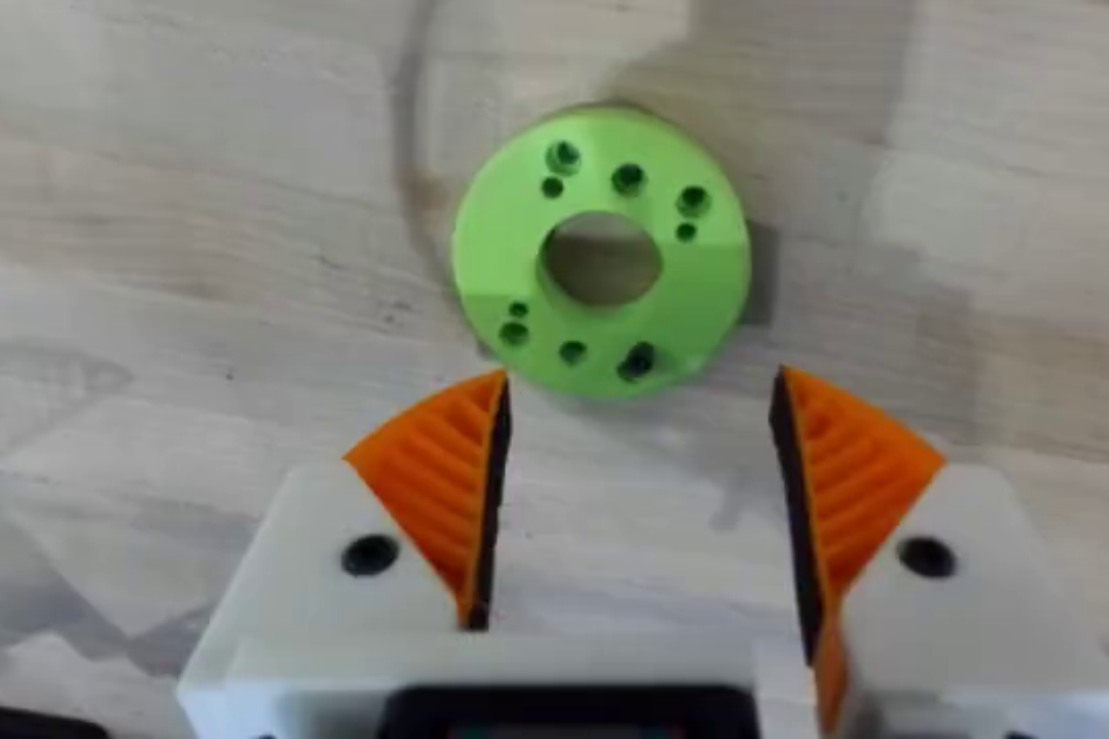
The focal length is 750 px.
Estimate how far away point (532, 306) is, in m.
0.228
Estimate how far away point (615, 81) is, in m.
0.218
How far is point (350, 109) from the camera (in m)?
0.226
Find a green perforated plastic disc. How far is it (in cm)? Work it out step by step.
Pixel: (604, 161)
Opposite edges: (454, 253), (748, 253)
Size in the image = 748 - 454 = 294 px
Physical size: about 8.6 cm
Depth = focal length * physical size / size in the image = 750 * 8.6 / 294 = 21.9 cm
